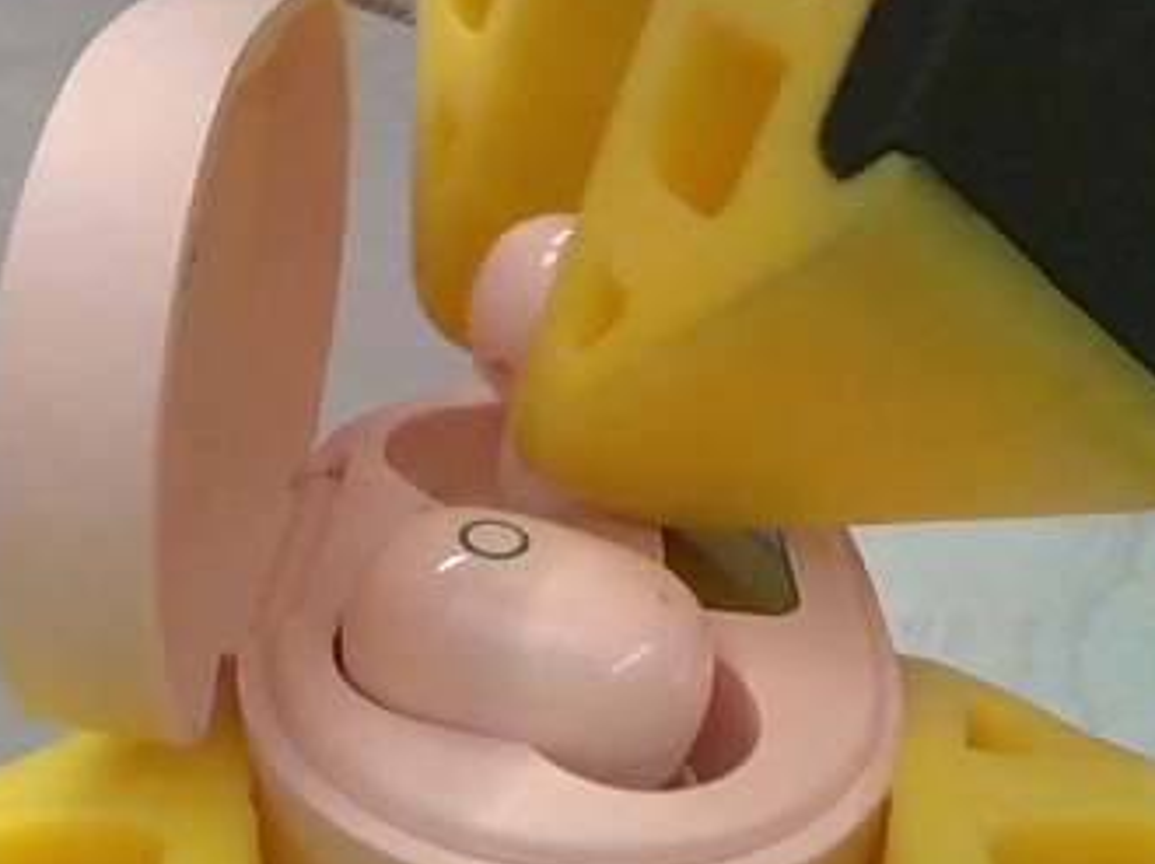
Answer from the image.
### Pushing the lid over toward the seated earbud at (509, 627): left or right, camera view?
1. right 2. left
1.

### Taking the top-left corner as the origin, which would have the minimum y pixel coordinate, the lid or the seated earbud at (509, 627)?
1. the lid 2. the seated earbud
1.

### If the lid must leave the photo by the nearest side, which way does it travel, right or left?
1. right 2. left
2.

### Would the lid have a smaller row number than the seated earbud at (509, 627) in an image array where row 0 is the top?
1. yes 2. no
1.

